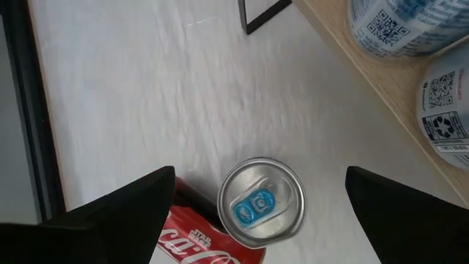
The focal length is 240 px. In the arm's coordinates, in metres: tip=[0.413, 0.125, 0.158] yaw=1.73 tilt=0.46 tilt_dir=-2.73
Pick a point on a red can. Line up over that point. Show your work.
Red can: at (196, 238)
Going straight down, the gripper lands at: (260, 171)
Gap right in the image ~ -0.059 m
Gap up in the image ~ -0.062 m
Image right, in the arm's axes = (cos(yaw), sin(yaw)) = (cos(1.73), sin(1.73)) = (-0.159, 0.987)
Image up, in the arm's axes = (-sin(yaw), cos(yaw)) = (-0.987, -0.159)
Move = gap right * image right + gap up * image up = -0.059 * (-0.159, 0.987) + (-0.062) * (-0.987, -0.159) = (0.071, -0.048) m
Target = tip + move = (0.413, 0.125) + (0.071, -0.048) = (0.484, 0.077) m
Distance to move = sqrt(0.071**2 + (-0.048)**2) = 0.086 m
Lined up before the move (within 0.02 m)? 0.086 >= 0.02, so no
